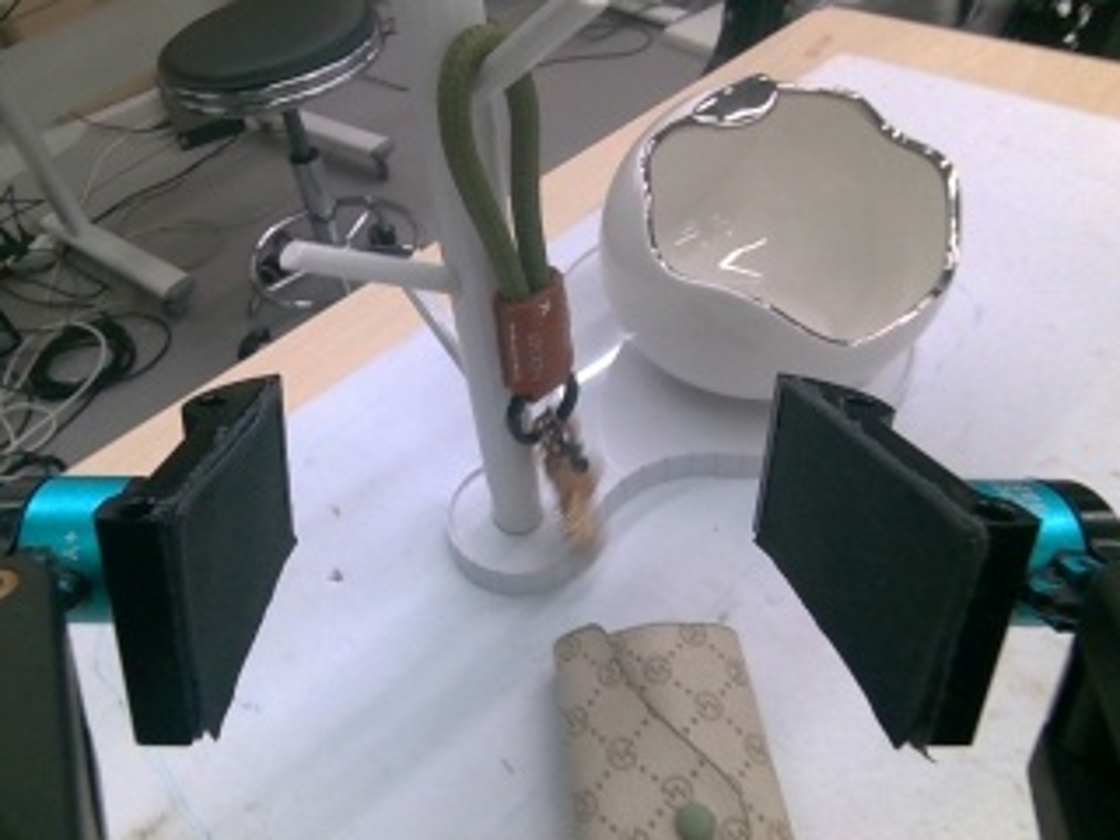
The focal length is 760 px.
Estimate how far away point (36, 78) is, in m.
1.474
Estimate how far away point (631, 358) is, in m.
0.348
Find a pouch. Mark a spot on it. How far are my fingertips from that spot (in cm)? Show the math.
Where the fingertips would meet: pixel (523, 470), depth ≈ 11.4 cm
Pouch: pixel (670, 736), depth ≈ 21.8 cm
Ahead = object depth - fingertip depth = 21.8 - 11.4 = 10.4 cm
Right of the fingertips ≈ 5.1 cm
Down from the fingertips ≈ 8.4 cm
Straight-line distance = √(ahead² + right² + down²) = √(10.4² + 5.1² + 8.4²) = 14.3 cm
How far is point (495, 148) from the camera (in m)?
0.178
